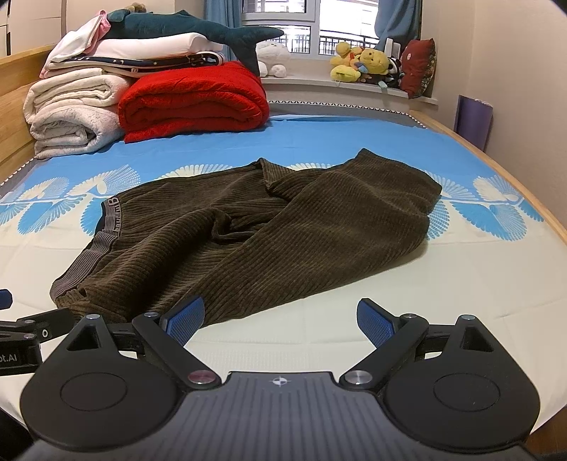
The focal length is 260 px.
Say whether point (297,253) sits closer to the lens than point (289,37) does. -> Yep.
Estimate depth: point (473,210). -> Approximately 55.1 centimetres.
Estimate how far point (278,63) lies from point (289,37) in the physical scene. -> Approximately 89.2 centimetres.
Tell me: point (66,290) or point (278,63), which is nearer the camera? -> Point (66,290).
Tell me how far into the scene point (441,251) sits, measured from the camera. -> Approximately 43.8 centimetres.
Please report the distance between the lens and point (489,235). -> Approximately 47.6 centimetres.
